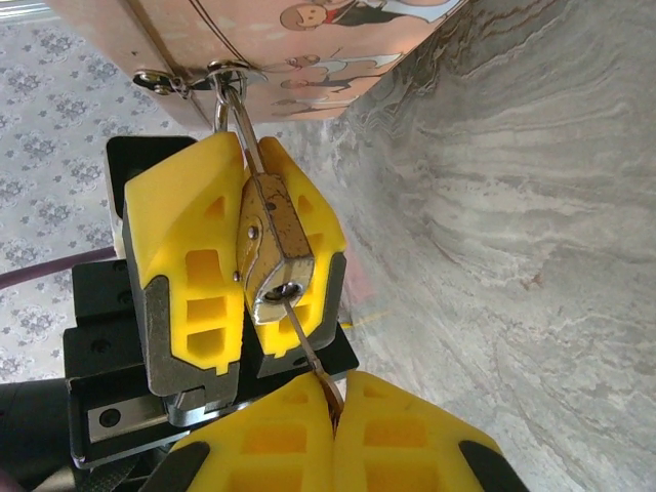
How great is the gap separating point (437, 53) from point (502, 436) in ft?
0.535

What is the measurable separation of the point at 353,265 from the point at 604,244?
1.045 ft

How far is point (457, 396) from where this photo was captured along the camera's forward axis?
0.713ft

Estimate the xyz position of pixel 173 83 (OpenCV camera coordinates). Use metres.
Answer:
(-0.048, -0.049, 0.121)

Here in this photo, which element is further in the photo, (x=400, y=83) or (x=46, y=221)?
(x=46, y=221)

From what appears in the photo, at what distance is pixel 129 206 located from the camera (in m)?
0.098

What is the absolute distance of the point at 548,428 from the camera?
0.140 m

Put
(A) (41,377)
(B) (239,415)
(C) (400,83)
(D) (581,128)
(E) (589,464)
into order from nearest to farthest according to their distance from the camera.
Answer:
(B) (239,415)
(D) (581,128)
(E) (589,464)
(C) (400,83)
(A) (41,377)

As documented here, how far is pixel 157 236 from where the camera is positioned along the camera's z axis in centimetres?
8.9

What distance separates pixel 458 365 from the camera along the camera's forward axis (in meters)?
0.205

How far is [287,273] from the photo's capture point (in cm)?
8.4

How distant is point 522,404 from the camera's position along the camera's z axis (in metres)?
0.154

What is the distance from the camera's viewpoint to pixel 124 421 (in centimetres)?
12.6

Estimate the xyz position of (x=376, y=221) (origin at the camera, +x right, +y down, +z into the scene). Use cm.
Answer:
(3.3, -1.7, 28.7)

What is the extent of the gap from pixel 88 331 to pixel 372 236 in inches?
8.37

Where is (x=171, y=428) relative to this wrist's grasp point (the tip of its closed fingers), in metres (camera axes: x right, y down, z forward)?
(-0.052, 0.023, 0.033)

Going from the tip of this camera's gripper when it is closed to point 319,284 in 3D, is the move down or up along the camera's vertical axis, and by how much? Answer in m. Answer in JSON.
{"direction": "up", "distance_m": 0.025}

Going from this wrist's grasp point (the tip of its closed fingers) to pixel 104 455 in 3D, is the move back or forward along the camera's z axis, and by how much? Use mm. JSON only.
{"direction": "forward", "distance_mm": 25}

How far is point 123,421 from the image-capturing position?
12.6 cm

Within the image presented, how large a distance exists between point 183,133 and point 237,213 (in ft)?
2.189

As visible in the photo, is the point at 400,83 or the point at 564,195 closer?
the point at 564,195

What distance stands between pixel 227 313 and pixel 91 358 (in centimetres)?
6.0

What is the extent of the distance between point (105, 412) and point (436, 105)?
6.42 inches

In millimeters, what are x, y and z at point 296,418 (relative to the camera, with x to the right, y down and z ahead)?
(-6, 31, 71)

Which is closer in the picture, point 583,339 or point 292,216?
point 292,216

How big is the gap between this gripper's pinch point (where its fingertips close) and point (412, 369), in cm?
21.3

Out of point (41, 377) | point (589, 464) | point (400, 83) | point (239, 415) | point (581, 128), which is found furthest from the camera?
point (41, 377)
